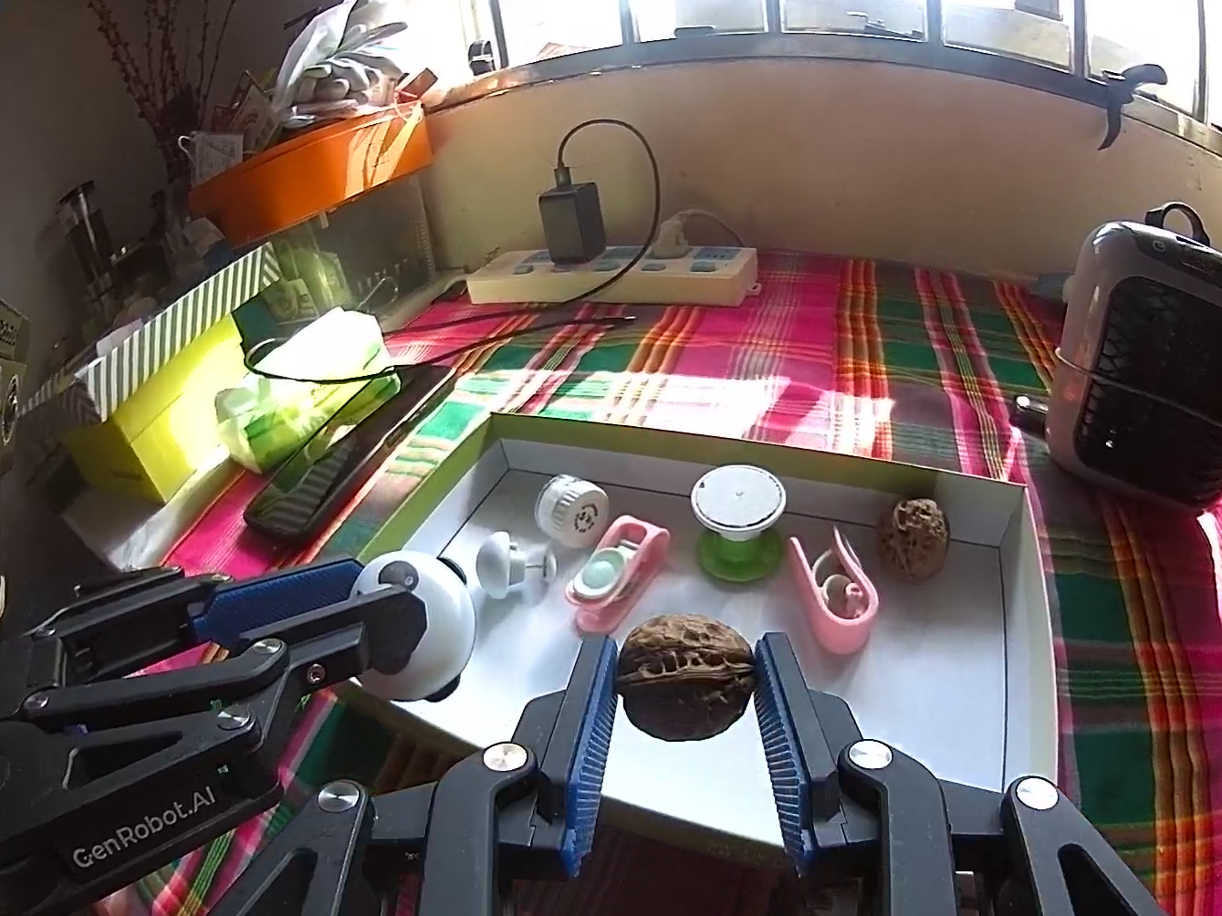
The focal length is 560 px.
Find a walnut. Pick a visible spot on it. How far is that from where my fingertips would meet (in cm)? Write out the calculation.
Where the fingertips would meet: pixel (683, 663), depth ≈ 12.9 cm
Walnut: pixel (684, 684), depth ≈ 10.8 cm
Forward = object depth - fingertip depth = 10.8 - 12.9 = -2.1 cm
Right of the fingertips ≈ 0.0 cm
Down from the fingertips ≈ -0.2 cm
Total distance = sqrt(forward^2 + right^2 + down^2) = sqrt((-2.1)^2 + 0.0^2 + (-0.2)^2) = 2.1 cm
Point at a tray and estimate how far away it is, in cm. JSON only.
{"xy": [1018, 627], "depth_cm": 16.9}
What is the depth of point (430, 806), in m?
0.071
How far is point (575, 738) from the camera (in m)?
0.083
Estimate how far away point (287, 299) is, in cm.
44.8
